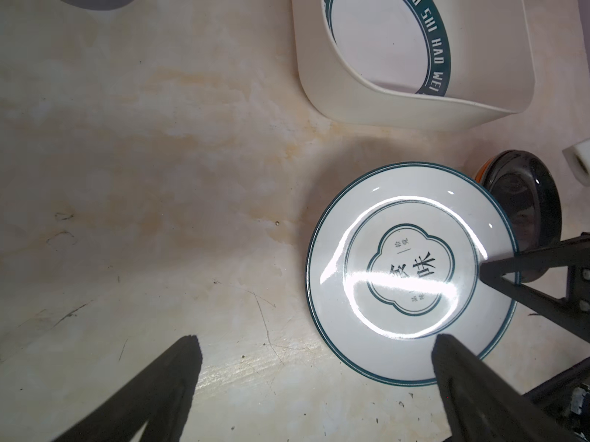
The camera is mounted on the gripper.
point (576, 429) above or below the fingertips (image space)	below
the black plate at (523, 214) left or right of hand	right
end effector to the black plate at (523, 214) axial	0.22 metres
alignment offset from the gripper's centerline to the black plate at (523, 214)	0.28 metres to the right and 0.06 metres down
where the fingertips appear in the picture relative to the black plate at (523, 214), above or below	below
